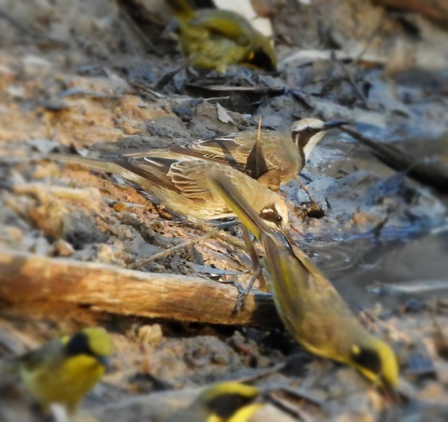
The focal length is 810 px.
- the thin twig at x=172, y=249 - width (centimetres): 0.4
- the thin twig at x=172, y=249 distance from viewpoint (centimetres): 48.9
